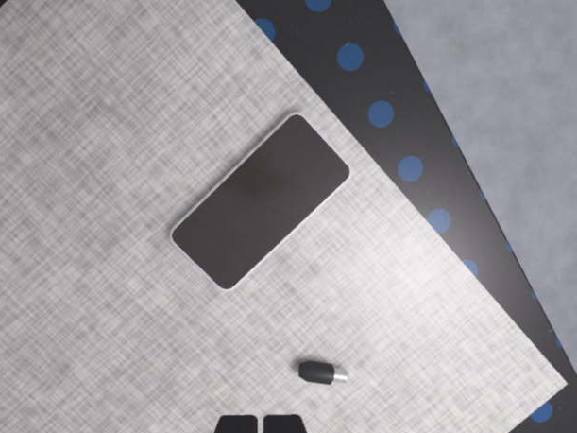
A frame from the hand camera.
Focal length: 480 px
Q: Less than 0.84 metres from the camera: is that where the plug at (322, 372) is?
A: Yes.
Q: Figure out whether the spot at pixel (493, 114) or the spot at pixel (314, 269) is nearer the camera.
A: spot at pixel (314, 269)
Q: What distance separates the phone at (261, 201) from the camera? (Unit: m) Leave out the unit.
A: 0.373
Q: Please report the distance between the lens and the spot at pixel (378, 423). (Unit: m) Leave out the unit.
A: 0.415
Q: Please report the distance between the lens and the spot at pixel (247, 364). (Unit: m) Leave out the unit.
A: 0.400
